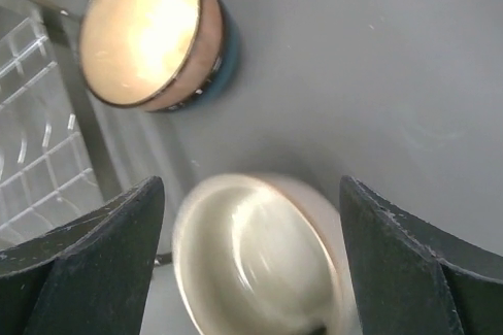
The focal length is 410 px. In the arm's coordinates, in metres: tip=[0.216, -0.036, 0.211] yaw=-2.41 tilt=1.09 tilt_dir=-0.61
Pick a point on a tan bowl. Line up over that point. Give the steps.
Tan bowl: at (152, 32)
Spot straight below the gripper: (350, 193)
Gap right in the image ≈ -0.158 m
Gap up in the image ≈ 0.139 m
Image right, in the arm's axes = (cos(yaw), sin(yaw)) = (cos(-2.41), sin(-2.41)) = (-0.744, -0.668)
Image up, in the arm's axes = (-sin(yaw), cos(yaw)) = (0.668, -0.744)
Move = gap right × image right + gap up × image up = -0.158 × (-0.744, -0.668) + 0.139 × (0.668, -0.744) = (0.210, 0.002) m
New position = tip + move = (0.216, -0.036) + (0.210, 0.002) = (0.426, -0.034) m
Distance to move = √(0.210² + 0.002²) = 0.210 m
Lined up before the move (within 0.02 m)? 0.210 ≥ 0.02, so no
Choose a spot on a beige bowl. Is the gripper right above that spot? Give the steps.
Beige bowl: at (262, 262)
Spot straight below the gripper: (350, 193)
Gap right in the image ≈ -0.072 m
Gap up in the image ≈ -0.058 m
Image right, in the arm's axes = (cos(yaw), sin(yaw)) = (cos(-2.41), sin(-2.41)) = (-0.744, -0.668)
Image up, in the arm's axes = (-sin(yaw), cos(yaw)) = (0.668, -0.744)
Move = gap right × image right + gap up × image up = -0.072 × (-0.744, -0.668) + (-0.058) × (0.668, -0.744) = (0.015, 0.091) m
New position = tip + move = (0.216, -0.036) + (0.015, 0.091) = (0.231, 0.055) m
Distance to move = √(0.015² + 0.091²) = 0.092 m
Lined up (within 0.02 m)? 0.092 ≥ 0.02, so no
